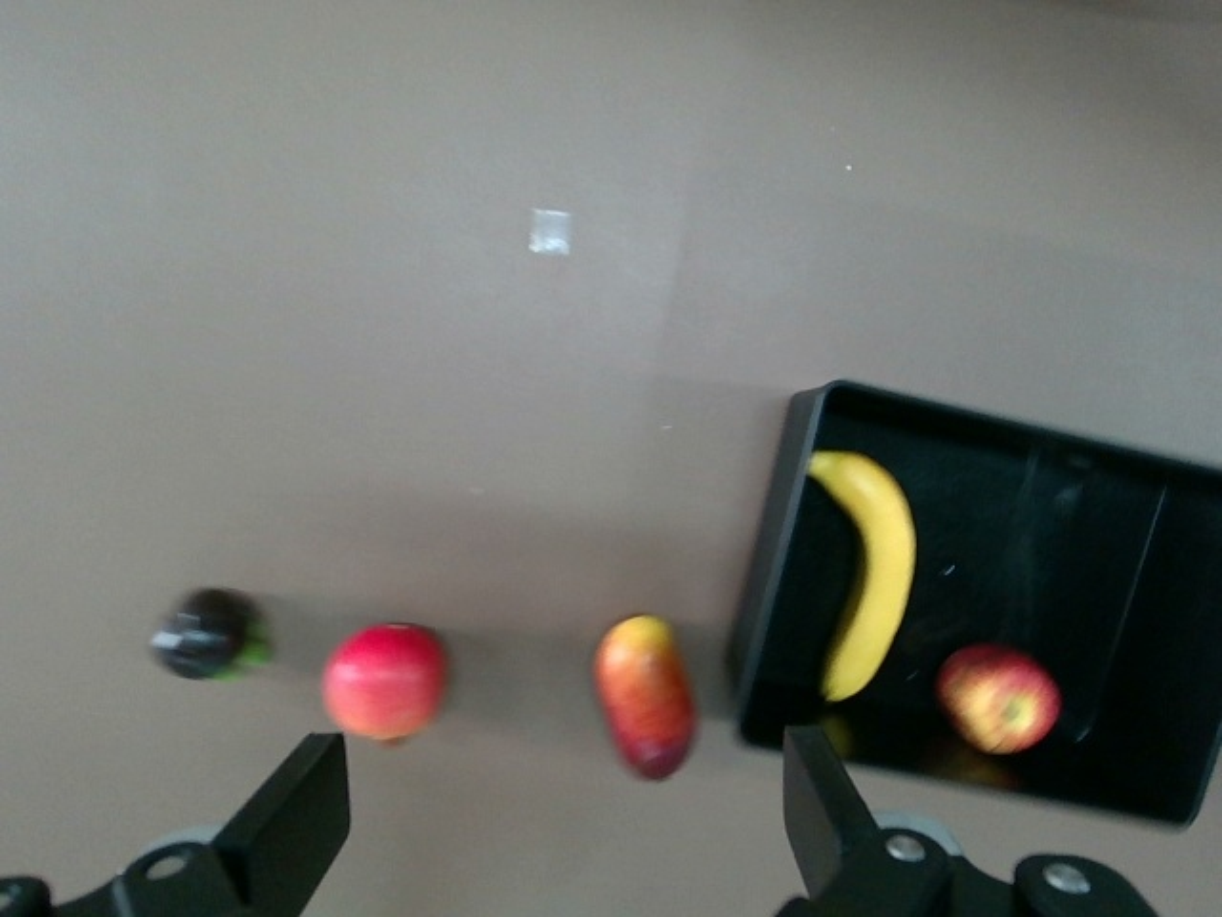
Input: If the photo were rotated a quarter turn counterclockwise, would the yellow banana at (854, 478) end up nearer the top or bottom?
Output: top
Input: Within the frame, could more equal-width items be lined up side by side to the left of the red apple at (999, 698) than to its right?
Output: yes
